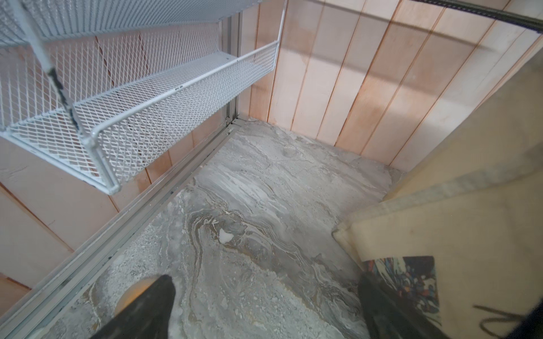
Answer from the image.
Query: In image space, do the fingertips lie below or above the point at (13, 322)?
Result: above
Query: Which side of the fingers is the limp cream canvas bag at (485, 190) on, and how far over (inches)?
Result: 5.8 in to the right
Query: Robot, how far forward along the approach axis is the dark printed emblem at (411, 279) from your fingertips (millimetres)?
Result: ~38 mm
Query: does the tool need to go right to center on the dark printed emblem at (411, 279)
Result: yep
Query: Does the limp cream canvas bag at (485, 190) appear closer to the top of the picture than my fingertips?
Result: yep
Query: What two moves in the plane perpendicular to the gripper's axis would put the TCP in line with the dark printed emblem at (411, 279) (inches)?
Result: 4.6 in to the right and 2.1 in down
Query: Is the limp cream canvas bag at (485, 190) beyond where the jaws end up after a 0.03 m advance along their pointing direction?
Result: yep
